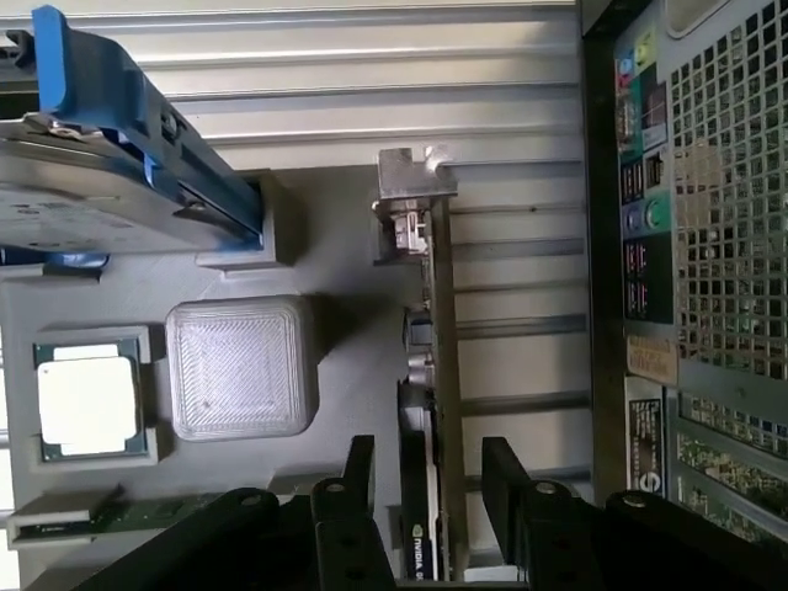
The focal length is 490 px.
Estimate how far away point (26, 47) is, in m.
0.083
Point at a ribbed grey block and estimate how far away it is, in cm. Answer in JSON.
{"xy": [239, 367], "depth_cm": 9.5}
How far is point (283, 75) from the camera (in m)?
0.242
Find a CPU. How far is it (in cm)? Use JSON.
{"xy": [88, 402], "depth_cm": 21.6}
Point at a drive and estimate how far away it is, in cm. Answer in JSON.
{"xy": [85, 184], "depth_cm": 11.0}
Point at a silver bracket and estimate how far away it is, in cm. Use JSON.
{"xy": [414, 184], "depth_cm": 11.8}
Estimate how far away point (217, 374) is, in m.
0.095
